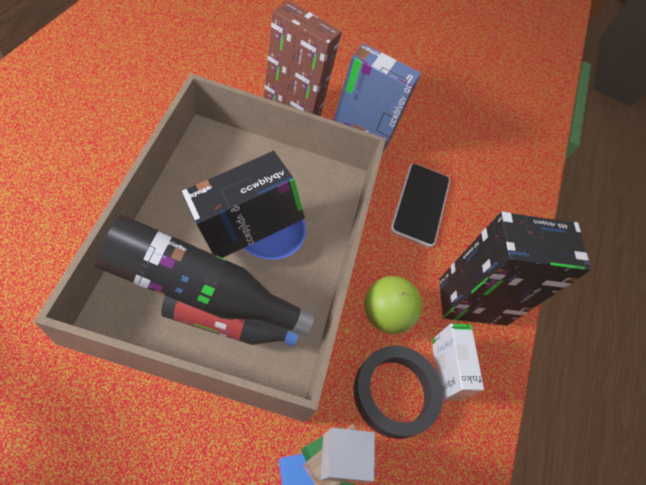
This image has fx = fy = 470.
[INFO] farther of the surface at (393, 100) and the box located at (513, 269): surface at (393, 100)
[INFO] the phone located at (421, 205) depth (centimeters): 73.2
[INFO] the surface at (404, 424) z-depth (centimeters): 54.5
